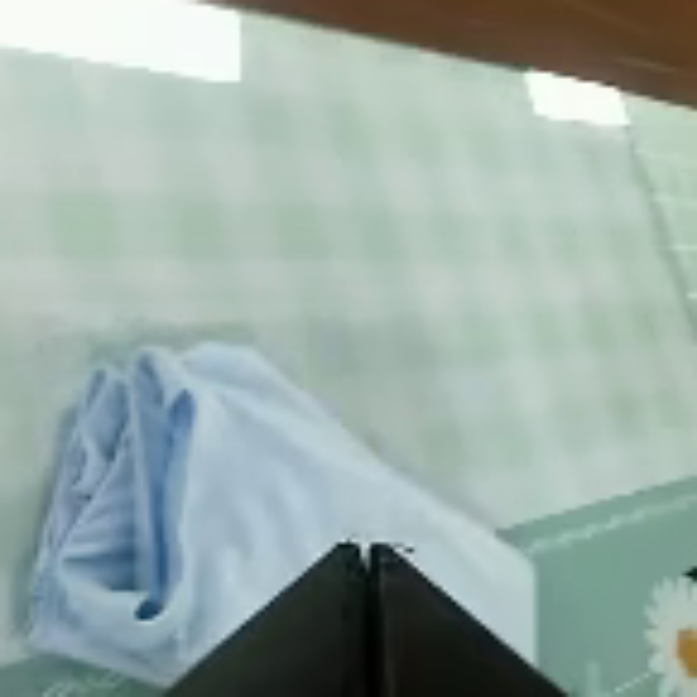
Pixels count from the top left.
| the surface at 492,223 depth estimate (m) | 0.880 |
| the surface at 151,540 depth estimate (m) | 0.574 |
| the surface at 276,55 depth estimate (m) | 0.768 |
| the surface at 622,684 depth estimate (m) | 0.805 |
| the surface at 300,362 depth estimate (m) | 0.690 |
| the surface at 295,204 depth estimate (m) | 0.734 |
